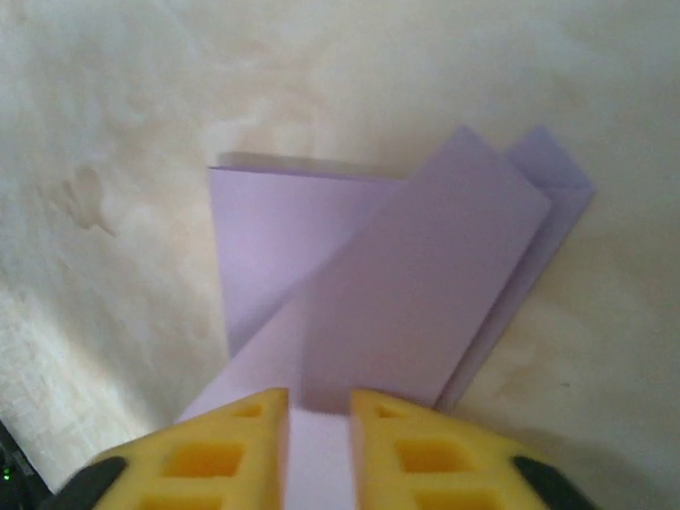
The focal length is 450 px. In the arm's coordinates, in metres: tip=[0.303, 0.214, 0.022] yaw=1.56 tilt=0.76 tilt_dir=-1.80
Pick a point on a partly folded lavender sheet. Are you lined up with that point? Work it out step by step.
Partly folded lavender sheet: at (409, 272)
Going straight down, the gripper lands at: (333, 402)
Offset right in the image ≈ 0.016 m
Offset up in the image ≈ 0.033 m
Image right, in the arm's axes = (cos(yaw), sin(yaw)) = (cos(1.56), sin(1.56)) = (0.011, 1.000)
Image up, in the arm's axes = (-sin(yaw), cos(yaw)) = (-1.000, 0.011)
Move = offset right · image right + offset up · image up = 0.016 · (0.011, 1.000) + 0.033 · (-1.000, 0.011) = (-0.033, 0.016) m
New position = tip + move = (0.303, 0.214) + (-0.033, 0.016) = (0.270, 0.230) m
Length of the move = √((-0.033)² + 0.016²) = 0.037 m
Lined up (within 0.02 m)? 0.037 ≥ 0.02, so no
